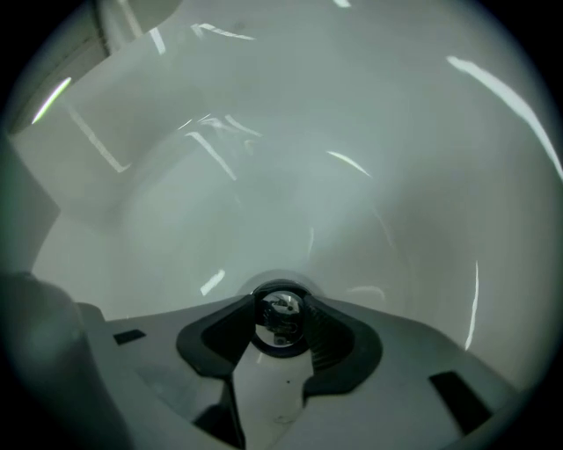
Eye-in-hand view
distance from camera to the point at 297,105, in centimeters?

About 17.5 cm.

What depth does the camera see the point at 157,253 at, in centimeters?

About 18.1 cm.

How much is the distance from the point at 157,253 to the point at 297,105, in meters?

About 0.349 m.

